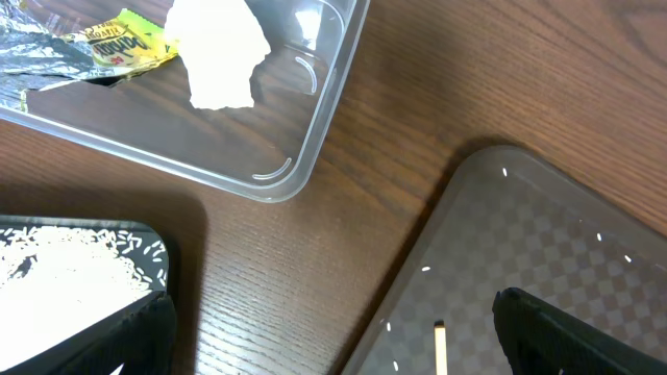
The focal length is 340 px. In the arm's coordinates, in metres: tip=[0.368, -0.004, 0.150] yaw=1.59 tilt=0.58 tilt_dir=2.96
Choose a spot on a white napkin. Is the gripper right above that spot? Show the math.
White napkin: pixel (212, 26)
Spot straight below the gripper: (307, 256)
Error right in the image ≈ -0.067 m
Error up in the image ≈ 0.152 m
Image right, in the arm's axes = (cos(yaw), sin(yaw)) = (cos(1.59), sin(1.59)) = (-0.019, 1.000)
Image up, in the arm's axes = (-sin(yaw), cos(yaw)) = (-1.000, -0.019)
Move = error right × image right + error up × image up = -0.067 × (-0.019, 1.000) + 0.152 × (-1.000, -0.019) = (-0.151, -0.070) m
Target = tip + move = (0.368, -0.004) + (-0.151, -0.070) = (0.217, -0.074) m
Distance to move = √((-0.151)² + (-0.070)²) = 0.166 m
Lined up (within 0.02 m)? 0.166 ≥ 0.02, so no
